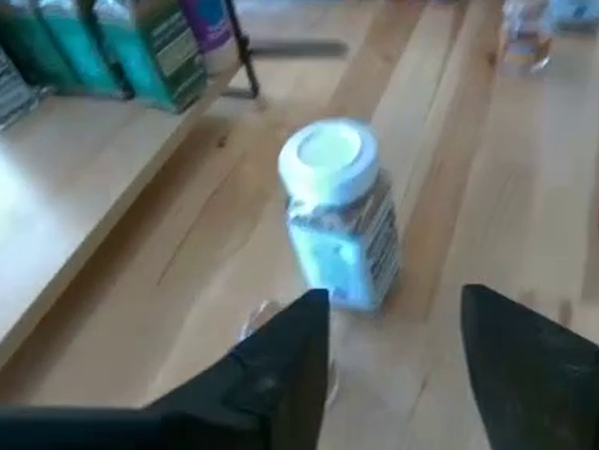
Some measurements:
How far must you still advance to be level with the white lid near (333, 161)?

12.4 cm

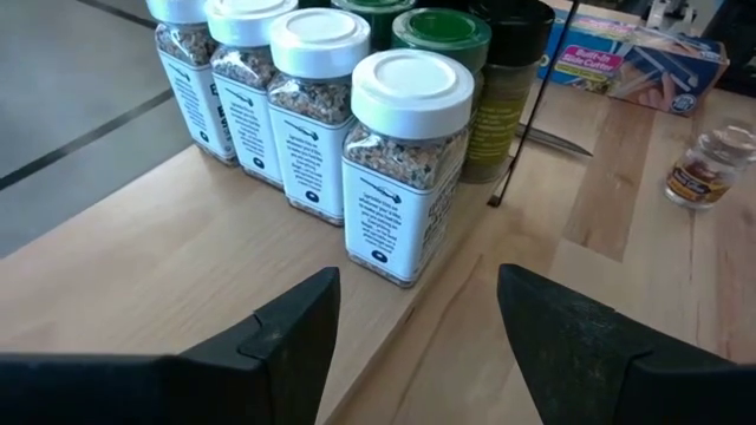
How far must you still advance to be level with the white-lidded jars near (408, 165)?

5.0 cm

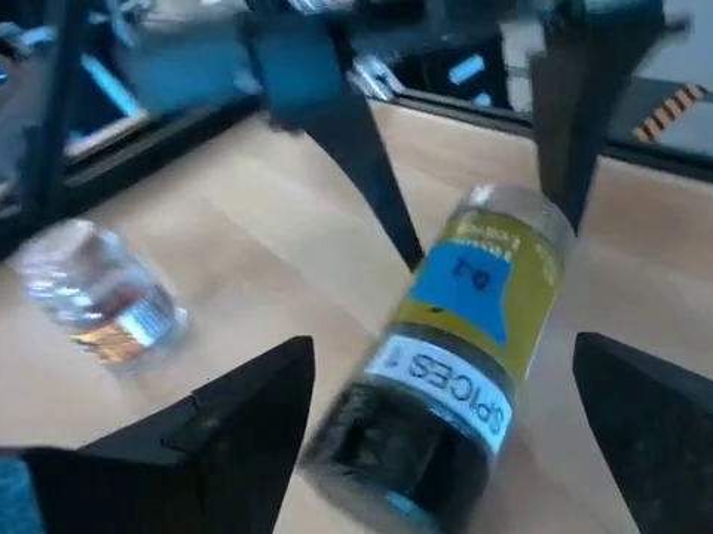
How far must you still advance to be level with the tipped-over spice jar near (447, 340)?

1.0 cm

